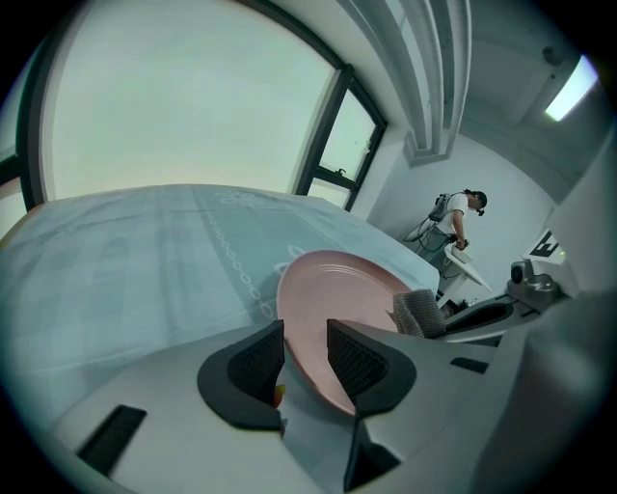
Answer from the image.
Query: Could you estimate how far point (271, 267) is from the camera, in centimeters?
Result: 22.2 cm.
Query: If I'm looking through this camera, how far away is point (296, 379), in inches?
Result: 4.0 in.
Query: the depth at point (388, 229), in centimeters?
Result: 242.7 cm.
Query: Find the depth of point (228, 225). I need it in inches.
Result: 11.3 in.
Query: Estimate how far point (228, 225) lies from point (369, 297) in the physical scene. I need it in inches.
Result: 12.2 in.
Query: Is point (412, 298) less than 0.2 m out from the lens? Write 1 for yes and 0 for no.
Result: 1
